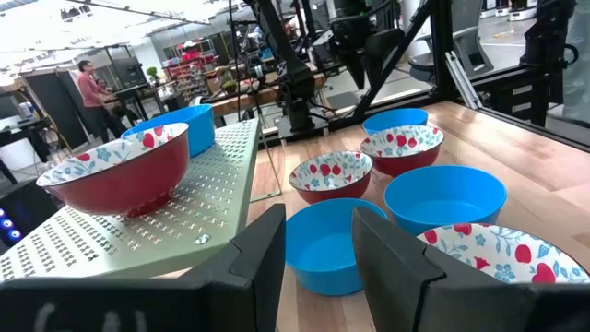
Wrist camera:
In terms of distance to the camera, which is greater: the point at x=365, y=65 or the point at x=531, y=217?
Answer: the point at x=365, y=65
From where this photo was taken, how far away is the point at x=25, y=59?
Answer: approx. 316.5 cm
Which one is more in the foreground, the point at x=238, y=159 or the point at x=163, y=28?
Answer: the point at x=238, y=159
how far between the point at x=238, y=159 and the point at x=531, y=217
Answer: approx. 32.8 cm
